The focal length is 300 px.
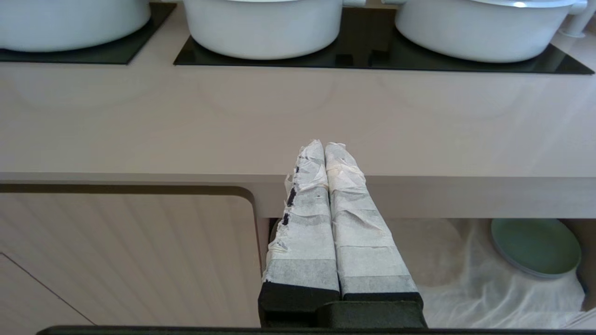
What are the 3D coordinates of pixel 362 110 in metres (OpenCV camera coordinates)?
(0.099, -0.094, 0.479)

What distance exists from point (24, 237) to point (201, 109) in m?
0.330

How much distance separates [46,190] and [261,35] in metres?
0.401

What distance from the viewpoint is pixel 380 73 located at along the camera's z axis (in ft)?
1.871

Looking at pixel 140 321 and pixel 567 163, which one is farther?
pixel 140 321

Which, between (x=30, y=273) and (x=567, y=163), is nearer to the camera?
(x=567, y=163)

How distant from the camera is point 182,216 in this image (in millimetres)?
417

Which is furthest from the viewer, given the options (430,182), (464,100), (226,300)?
(226,300)

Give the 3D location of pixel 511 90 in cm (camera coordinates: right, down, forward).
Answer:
(38.0, -14.3, 54.0)

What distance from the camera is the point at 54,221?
0.428 metres

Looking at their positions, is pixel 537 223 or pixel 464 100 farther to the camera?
pixel 537 223

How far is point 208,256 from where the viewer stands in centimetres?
49.1

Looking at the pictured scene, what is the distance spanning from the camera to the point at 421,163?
0.394 metres

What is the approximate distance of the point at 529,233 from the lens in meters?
0.816

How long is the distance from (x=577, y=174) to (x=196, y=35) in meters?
0.658

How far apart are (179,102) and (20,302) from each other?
55.9 cm

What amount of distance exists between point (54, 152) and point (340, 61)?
0.487 meters

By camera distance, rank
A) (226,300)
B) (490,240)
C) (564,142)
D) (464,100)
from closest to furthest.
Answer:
(564,142)
(464,100)
(226,300)
(490,240)

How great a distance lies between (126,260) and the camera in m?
0.502

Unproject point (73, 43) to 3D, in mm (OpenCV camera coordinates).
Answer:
(-430, -241, 575)

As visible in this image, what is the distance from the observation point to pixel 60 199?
0.396 metres

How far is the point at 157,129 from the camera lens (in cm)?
43.0

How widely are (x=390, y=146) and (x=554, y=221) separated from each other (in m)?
0.709
